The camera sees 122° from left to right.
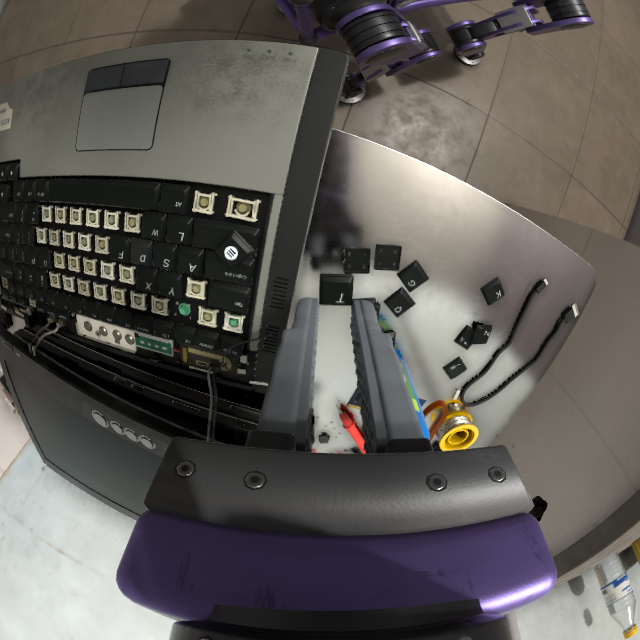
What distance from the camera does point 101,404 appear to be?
18.4 cm

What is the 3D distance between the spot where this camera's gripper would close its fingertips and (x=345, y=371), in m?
0.090

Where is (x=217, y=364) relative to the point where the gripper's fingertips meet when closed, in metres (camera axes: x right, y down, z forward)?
(-0.084, 0.037, 0.044)

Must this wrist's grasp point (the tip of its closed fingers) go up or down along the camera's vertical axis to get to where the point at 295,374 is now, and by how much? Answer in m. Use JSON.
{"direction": "down", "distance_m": 0.023}

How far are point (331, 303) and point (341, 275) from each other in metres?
0.016

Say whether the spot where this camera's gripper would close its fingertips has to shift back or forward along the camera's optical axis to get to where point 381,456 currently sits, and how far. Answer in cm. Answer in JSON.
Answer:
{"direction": "back", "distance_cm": 10.8}

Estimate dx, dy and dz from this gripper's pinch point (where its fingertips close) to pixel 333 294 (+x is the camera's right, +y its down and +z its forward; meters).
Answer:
(-0.001, -0.009, -0.009)

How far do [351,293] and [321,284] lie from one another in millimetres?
17

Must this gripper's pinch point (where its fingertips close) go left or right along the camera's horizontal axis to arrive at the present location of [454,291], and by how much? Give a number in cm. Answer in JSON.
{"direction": "right", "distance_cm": 9.2}

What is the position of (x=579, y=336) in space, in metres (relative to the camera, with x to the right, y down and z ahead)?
(0.520, 0.033, 0.445)

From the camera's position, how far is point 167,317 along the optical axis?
0.656 ft

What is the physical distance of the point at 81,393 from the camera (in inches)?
7.20

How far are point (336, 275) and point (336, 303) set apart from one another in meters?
0.015

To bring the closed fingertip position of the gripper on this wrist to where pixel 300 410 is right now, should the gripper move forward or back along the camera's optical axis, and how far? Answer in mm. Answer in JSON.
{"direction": "back", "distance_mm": 81}

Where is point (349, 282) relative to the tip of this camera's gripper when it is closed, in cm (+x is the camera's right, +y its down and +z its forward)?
(0.7, -1.5, -1.2)

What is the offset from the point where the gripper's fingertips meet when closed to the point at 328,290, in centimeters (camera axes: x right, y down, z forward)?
(-0.4, -1.1, -1.0)

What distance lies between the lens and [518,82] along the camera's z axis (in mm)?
600

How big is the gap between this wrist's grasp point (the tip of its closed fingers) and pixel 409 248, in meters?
0.075

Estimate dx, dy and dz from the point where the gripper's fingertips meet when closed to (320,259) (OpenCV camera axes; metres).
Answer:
(-0.008, -0.037, 0.035)

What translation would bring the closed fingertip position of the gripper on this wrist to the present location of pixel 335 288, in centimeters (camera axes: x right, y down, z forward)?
(0.0, -1.2, -1.1)
